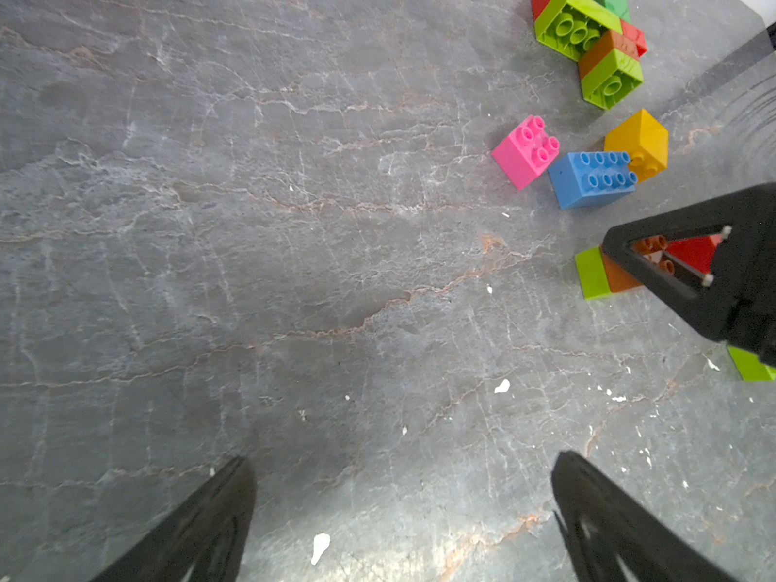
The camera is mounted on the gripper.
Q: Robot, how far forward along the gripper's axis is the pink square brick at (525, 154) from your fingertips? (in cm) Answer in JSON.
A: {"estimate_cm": 16.5}
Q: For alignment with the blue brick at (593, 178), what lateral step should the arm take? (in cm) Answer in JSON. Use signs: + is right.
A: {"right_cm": 13.5}
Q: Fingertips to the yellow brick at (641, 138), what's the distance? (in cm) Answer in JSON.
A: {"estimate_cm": 29.0}
